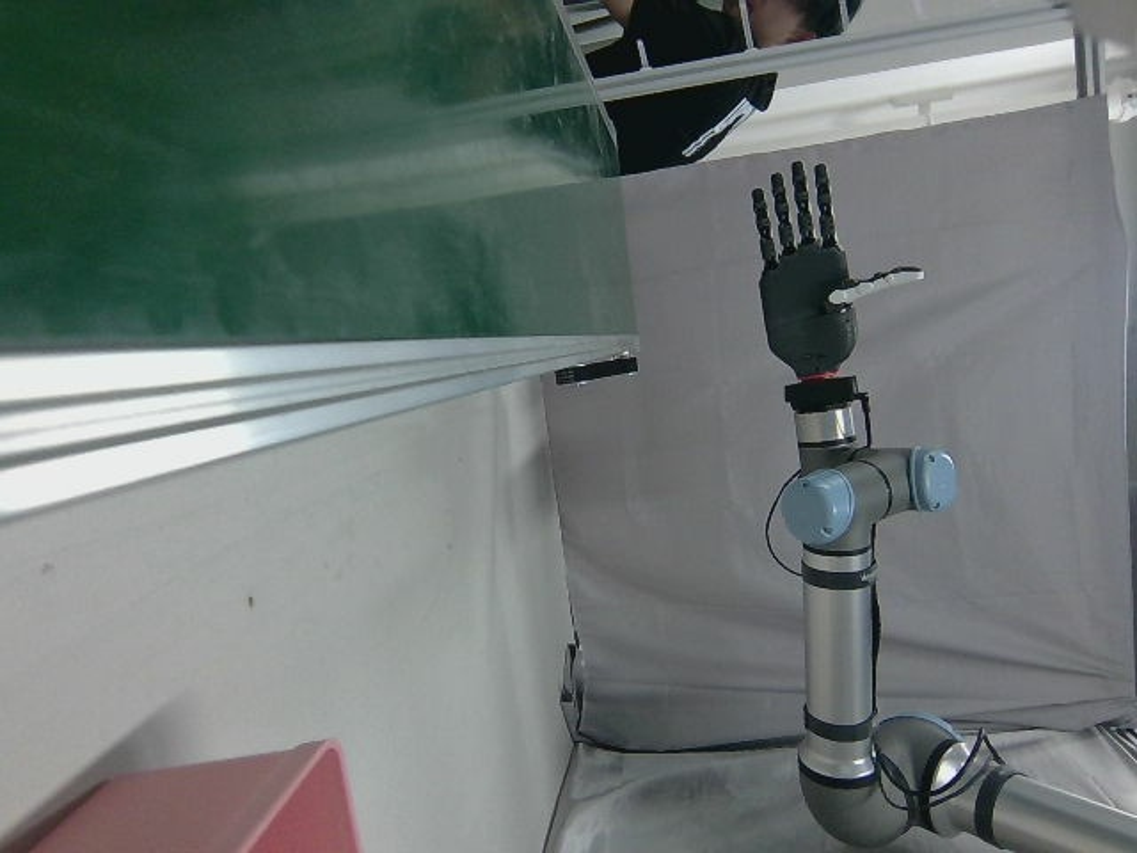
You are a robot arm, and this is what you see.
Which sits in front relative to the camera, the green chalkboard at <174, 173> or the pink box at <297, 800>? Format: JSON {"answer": "green chalkboard"}
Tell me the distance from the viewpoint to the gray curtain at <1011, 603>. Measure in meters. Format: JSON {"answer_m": 1.352}
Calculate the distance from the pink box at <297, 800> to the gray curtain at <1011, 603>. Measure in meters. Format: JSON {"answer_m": 1.307}
